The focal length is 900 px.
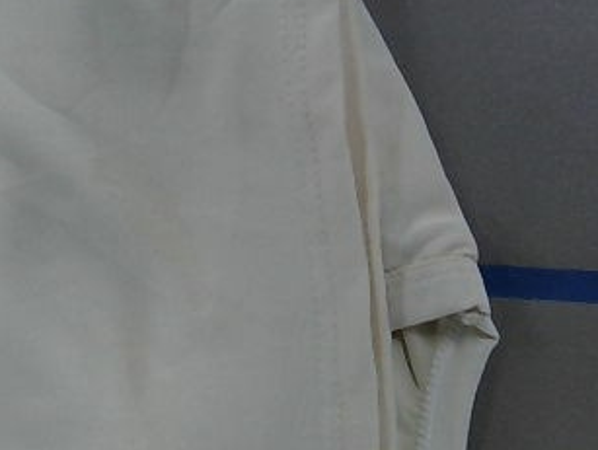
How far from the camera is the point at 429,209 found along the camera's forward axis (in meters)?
0.282

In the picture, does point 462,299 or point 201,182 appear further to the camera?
point 201,182

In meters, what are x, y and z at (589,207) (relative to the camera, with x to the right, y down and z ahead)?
(0.090, -0.005, 0.279)

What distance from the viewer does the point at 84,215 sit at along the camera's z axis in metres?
0.299

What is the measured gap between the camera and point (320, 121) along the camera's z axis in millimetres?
292

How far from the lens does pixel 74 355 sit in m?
0.295

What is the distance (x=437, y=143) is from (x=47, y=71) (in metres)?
0.133

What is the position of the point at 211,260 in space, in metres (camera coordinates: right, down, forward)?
(-0.028, 0.011, 0.293)

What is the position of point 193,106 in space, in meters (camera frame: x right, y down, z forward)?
(-0.035, -0.040, 0.303)

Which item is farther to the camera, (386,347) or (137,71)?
(137,71)

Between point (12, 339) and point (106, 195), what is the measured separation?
5.7 cm

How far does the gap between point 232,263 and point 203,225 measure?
0.64 inches

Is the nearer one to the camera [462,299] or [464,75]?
[462,299]

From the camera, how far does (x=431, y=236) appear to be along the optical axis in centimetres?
27.8

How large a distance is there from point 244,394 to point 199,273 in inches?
1.64

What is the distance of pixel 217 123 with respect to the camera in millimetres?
302

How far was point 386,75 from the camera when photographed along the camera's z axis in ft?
0.969

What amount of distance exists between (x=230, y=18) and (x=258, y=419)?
13.4 centimetres

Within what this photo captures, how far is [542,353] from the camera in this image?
0.276 meters

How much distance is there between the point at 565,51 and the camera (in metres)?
0.287
